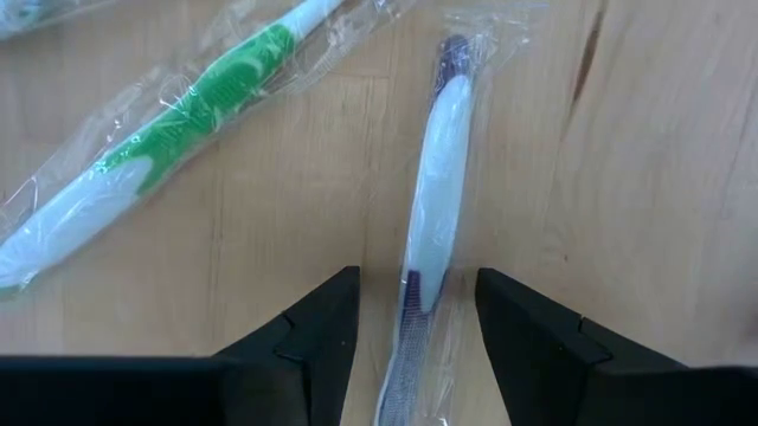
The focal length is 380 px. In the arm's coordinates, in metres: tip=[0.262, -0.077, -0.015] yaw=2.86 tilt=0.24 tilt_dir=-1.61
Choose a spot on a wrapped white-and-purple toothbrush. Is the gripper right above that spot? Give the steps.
Wrapped white-and-purple toothbrush: at (432, 225)
Going straight down, the gripper lands at: (417, 283)
Offset right in the image ≈ 0.004 m
Offset up in the image ≈ 0.019 m
Image right, in the arm's axes = (cos(yaw), sin(yaw)) = (cos(2.86), sin(2.86)) = (-0.961, 0.278)
Image up, in the arm's axes = (-sin(yaw), cos(yaw)) = (-0.278, -0.961)
Move = offset right * image right + offset up * image up = 0.004 * (-0.961, 0.278) + 0.019 * (-0.278, -0.961) = (-0.009, -0.017) m
New position = tip + move = (0.262, -0.077) + (-0.009, -0.017) = (0.253, -0.094) m
Length of the move = sqrt((-0.009)^2 + (-0.017)^2) = 0.019 m
Lined up (within 0.02 m)? 0.019 < 0.02, so yes
